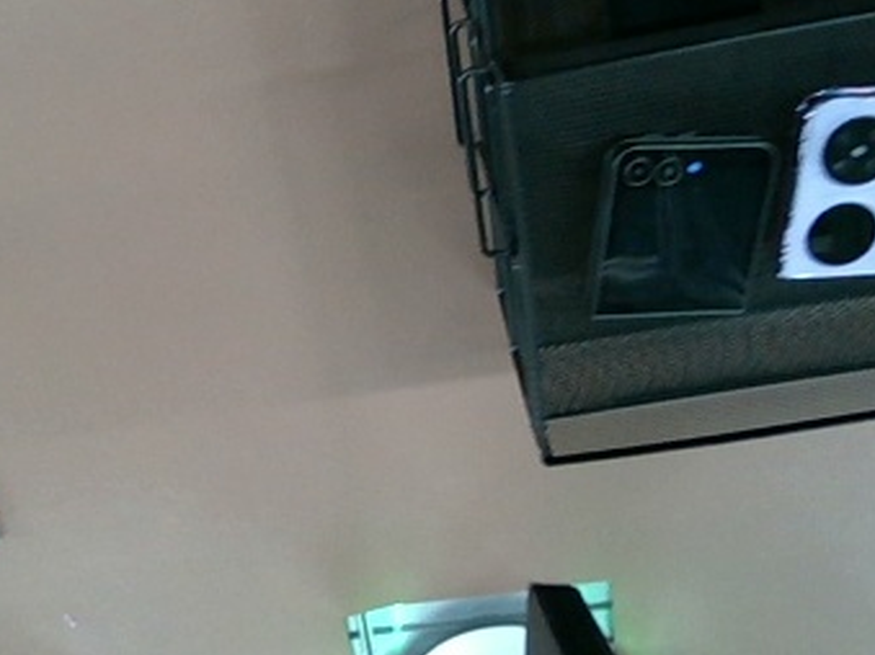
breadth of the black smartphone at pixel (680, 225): 72 millimetres
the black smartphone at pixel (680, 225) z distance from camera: 430 millimetres
